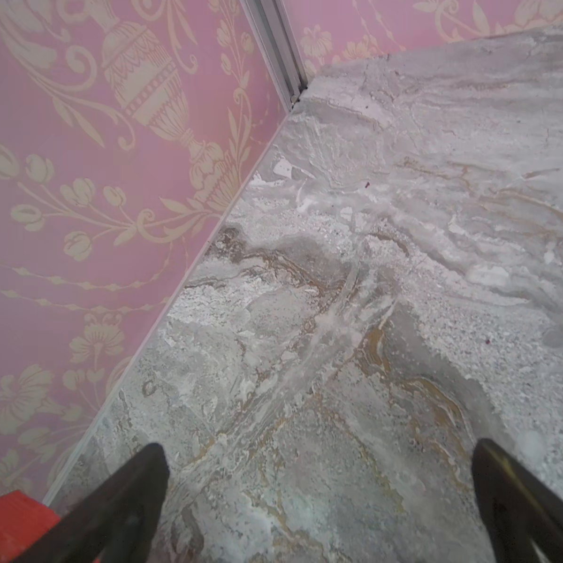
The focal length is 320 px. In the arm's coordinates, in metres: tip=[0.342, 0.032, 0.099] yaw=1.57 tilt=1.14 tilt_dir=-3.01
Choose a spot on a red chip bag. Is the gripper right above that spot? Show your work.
Red chip bag: pixel (0, 521)
Spot straight below the gripper: (370, 488)
Gap right in the picture ~ -0.202 m
Gap up in the picture ~ -0.012 m
Picture right, in the arm's axes = (cos(yaw), sin(yaw)) = (cos(1.57), sin(1.57)) = (0.001, 1.000)
Picture up, in the arm's axes = (-sin(yaw), cos(yaw)) = (-1.000, 0.001)
Move = gap right * picture right + gap up * picture up = -0.202 * (0.001, 1.000) + (-0.012) * (-1.000, 0.001) = (0.012, -0.202) m
Target = tip + move = (0.342, 0.032) + (0.012, -0.202) = (0.354, -0.170) m
Length of the move = sqrt(0.012**2 + (-0.202)**2) = 0.202 m
Lined up (within 0.02 m)? 0.202 >= 0.02, so no
